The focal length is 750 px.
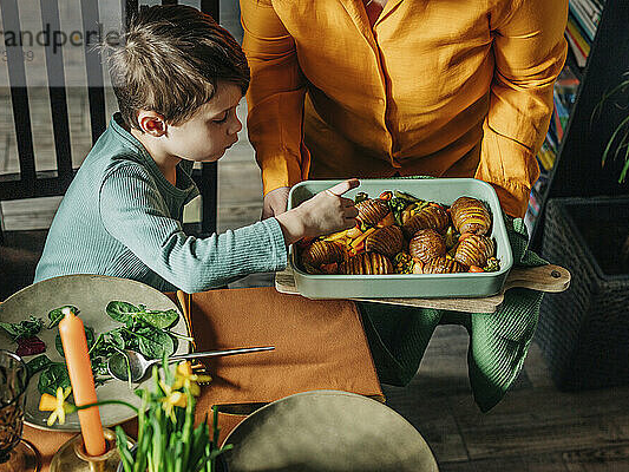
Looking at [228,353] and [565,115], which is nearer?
[228,353]

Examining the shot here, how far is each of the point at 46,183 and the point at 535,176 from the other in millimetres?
1055

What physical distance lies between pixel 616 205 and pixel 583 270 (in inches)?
10.8

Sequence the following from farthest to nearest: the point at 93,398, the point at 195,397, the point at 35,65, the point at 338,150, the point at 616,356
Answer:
the point at 35,65 > the point at 616,356 > the point at 338,150 > the point at 195,397 > the point at 93,398

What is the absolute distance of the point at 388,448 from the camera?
94 centimetres

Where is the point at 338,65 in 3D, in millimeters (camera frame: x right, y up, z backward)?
(46, 331, -1458)

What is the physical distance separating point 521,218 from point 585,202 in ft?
2.31

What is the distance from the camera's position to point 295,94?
158 cm

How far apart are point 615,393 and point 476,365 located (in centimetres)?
77

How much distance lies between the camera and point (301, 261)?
3.87 feet

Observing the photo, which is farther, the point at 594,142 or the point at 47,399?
the point at 594,142

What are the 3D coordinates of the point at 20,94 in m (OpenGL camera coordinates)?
(-0.61, 0.29, -1.54)

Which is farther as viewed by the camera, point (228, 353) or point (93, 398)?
point (228, 353)

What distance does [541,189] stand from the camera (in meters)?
2.25

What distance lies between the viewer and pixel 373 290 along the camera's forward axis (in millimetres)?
1123

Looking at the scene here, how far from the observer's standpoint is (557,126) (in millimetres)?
2203

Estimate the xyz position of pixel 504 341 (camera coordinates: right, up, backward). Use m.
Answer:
(0.36, -0.20, -1.42)

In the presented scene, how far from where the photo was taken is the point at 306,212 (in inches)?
46.2

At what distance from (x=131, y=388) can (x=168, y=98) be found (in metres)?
0.51

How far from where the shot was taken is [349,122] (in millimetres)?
1597

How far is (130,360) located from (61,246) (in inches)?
17.3

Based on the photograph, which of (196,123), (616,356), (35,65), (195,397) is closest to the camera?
(195,397)

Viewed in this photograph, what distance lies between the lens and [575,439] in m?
1.94
